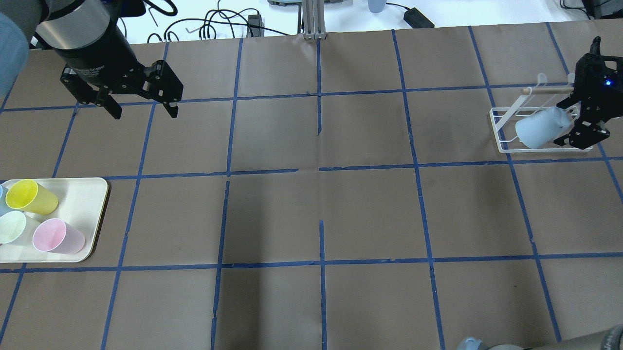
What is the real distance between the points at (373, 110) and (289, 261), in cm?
47.0
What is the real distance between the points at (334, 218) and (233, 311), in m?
0.309
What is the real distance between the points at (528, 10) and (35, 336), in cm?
168.8
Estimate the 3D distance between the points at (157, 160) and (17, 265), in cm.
40.8
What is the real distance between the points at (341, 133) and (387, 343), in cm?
51.6
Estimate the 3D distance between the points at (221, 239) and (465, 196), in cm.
60.3
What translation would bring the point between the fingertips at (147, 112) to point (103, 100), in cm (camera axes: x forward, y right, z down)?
-4.9, -3.9, -0.9
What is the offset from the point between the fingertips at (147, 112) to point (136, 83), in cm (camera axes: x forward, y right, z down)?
-8.0, 2.4, -2.5
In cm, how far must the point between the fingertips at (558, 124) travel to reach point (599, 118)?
10.7
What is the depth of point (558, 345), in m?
0.368
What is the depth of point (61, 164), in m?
0.938
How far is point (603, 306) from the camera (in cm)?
71.8
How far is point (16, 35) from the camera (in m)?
0.263
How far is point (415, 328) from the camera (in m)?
0.718
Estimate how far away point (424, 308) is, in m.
0.735
